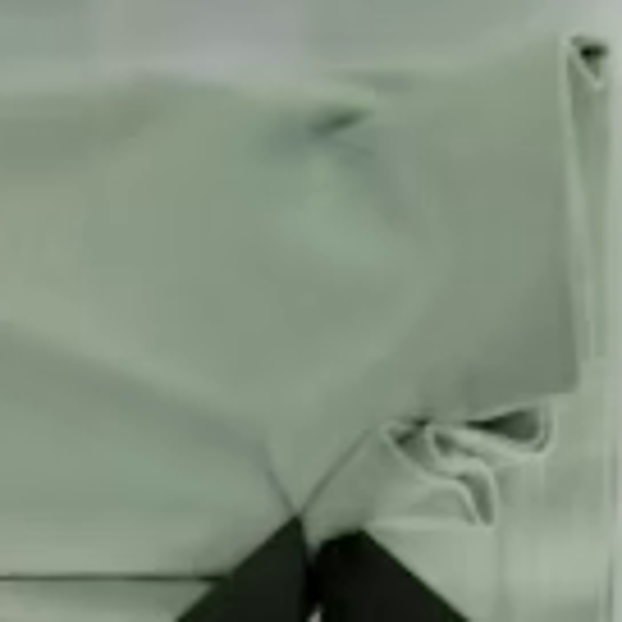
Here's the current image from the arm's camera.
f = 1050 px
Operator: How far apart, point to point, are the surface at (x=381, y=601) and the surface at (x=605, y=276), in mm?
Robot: Around 90 millimeters, point to point.
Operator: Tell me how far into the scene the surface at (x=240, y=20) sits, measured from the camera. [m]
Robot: Around 0.205 meters.
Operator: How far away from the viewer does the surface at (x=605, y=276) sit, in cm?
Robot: I'd say 20.9 centimeters.
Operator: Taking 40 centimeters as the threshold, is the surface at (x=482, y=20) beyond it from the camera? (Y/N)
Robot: N.
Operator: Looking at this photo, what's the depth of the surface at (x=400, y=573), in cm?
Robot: It's roughly 16.3 centimeters from the lens.
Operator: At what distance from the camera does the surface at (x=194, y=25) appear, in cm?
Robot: 20.6 centimeters or so.
